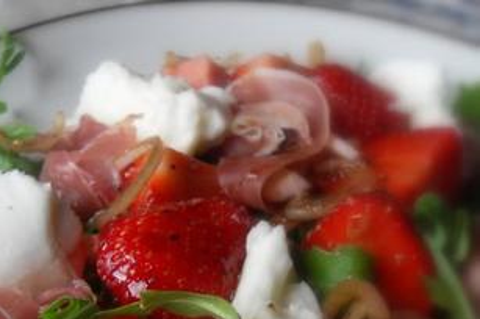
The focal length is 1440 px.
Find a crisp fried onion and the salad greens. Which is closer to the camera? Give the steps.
Crisp fried onion: at (136, 183), depth ≈ 30.7 cm
Salad greens: at (94, 318), depth ≈ 27.8 cm
Compare the depths: 27.8 < 30.7
Answer: salad greens
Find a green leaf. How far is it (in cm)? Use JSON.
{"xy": [172, 305], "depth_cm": 27.6}
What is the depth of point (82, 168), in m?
0.32
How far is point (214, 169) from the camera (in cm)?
31.6
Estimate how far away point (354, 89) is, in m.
0.34
